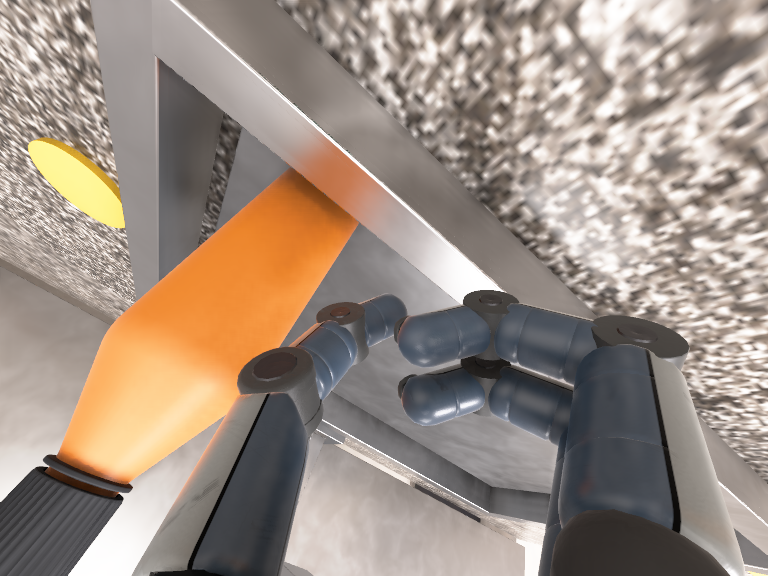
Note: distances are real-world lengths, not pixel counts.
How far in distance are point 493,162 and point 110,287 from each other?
2.297 ft

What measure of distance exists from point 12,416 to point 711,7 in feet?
3.251

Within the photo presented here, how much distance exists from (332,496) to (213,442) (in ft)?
3.006

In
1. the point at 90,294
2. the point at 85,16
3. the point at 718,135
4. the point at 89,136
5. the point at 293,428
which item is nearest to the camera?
the point at 293,428

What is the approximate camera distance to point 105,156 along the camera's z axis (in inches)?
11.24

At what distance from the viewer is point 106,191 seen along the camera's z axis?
12.31 inches

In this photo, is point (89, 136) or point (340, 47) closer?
point (340, 47)

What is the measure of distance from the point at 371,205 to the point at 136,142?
149mm

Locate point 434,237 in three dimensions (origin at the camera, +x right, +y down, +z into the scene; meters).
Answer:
(0.027, -0.027, 0.154)

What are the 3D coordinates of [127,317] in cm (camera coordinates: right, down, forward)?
(-9.5, 1.1, 10.8)

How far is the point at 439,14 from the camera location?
136mm

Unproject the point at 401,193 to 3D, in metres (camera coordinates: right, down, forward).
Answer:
(0.009, -0.047, 0.147)

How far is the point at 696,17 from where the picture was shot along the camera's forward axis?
11.3cm

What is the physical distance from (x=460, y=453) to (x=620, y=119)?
56.7cm

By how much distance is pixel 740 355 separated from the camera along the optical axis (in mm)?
217

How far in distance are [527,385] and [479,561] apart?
4.166ft

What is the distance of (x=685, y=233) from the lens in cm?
17.0

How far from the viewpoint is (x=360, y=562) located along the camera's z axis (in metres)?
0.774

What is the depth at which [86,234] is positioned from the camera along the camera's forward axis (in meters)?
0.424

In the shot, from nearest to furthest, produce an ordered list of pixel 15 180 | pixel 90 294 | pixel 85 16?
1. pixel 85 16
2. pixel 15 180
3. pixel 90 294

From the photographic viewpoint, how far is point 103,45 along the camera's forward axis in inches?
5.35

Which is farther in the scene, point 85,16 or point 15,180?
point 15,180

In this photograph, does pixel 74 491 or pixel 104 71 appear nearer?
pixel 74 491
